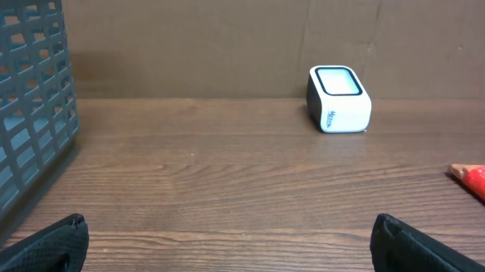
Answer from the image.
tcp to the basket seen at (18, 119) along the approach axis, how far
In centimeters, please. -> about 18.6 centimeters
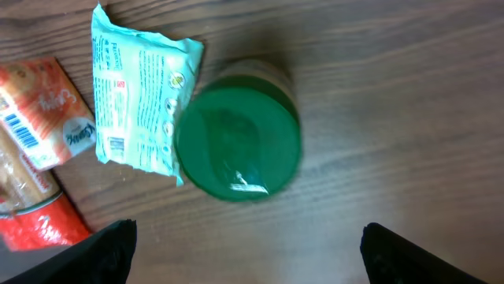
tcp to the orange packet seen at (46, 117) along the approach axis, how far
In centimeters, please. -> about 9.9 centimeters
